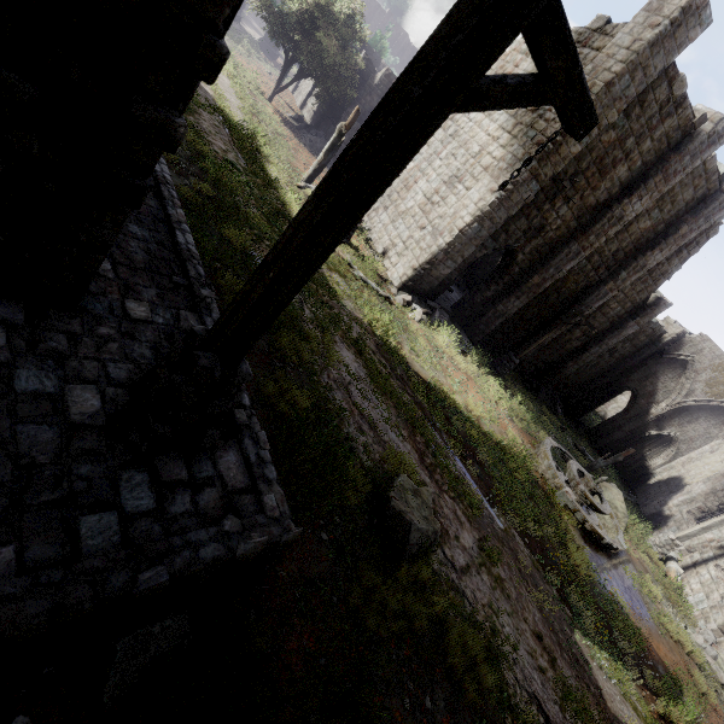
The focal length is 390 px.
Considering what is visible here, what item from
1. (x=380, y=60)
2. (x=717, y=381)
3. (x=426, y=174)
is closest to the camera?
(x=426, y=174)

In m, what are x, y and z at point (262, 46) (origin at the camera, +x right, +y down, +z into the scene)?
(-10.00, -31.89, 39.11)

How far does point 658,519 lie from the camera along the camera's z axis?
2258 cm

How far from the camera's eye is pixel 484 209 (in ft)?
45.9

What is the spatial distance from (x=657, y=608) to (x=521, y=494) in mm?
6871

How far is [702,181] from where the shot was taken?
52.3ft

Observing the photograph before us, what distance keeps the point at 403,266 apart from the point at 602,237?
28.9 ft

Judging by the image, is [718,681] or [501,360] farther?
[501,360]

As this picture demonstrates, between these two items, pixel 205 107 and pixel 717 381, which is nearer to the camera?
pixel 205 107

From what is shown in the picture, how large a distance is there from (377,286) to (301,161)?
10.1 metres

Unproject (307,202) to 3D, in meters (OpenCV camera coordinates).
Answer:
(-0.41, -1.21, 2.92)

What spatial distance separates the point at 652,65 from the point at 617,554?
15.8m

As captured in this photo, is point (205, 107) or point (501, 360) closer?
point (205, 107)

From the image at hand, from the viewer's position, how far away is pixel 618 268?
18.8 meters

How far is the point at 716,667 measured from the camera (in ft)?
38.7

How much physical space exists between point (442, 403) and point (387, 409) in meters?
3.07

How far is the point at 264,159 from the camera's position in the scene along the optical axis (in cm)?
1495

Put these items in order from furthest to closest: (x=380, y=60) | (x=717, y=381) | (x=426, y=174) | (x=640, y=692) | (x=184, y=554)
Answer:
(x=380, y=60), (x=717, y=381), (x=426, y=174), (x=640, y=692), (x=184, y=554)

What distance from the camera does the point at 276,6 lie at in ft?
77.7

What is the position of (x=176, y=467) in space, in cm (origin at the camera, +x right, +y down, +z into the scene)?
(-186, 107, 395)

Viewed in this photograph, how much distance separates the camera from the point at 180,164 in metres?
10.3

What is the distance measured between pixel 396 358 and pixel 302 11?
20.9m

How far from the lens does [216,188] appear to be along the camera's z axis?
10792 millimetres
